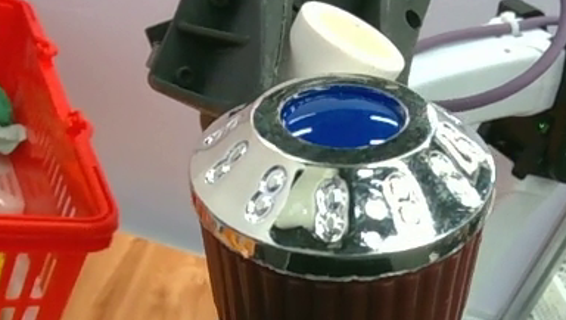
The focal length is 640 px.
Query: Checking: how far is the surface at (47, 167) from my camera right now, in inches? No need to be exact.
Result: roughly 22 inches
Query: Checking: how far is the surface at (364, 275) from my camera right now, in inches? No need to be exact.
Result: roughly 3 inches
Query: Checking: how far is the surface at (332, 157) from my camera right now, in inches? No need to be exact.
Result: roughly 3 inches
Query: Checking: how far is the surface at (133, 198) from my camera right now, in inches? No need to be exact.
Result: roughly 35 inches
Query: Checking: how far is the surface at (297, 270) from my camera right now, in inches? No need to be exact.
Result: roughly 3 inches
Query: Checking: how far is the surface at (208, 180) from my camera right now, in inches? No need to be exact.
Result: roughly 3 inches
